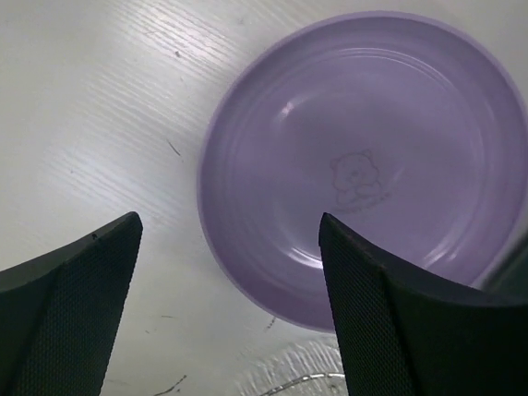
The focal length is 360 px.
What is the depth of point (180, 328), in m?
0.269
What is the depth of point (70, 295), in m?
0.090
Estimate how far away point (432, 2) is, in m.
0.210
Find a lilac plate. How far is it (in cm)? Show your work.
Position in the image: (378, 120)
Endpoints: (200, 217), (523, 111)
Size in pixels = √((523 − 200)² + (217 − 111)²) = 340 px
Physical size ≈ 21.5 cm
Distance = focal length × physical size ÷ size in pixels = 360 × 21.5 ÷ 340 = 22.8 cm
